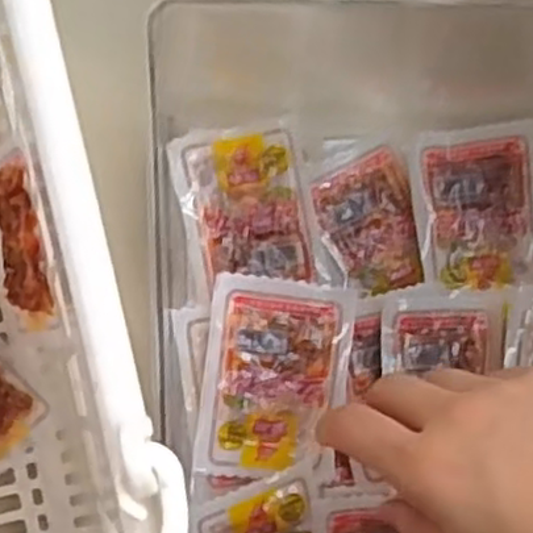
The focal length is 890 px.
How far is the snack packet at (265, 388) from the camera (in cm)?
41.9
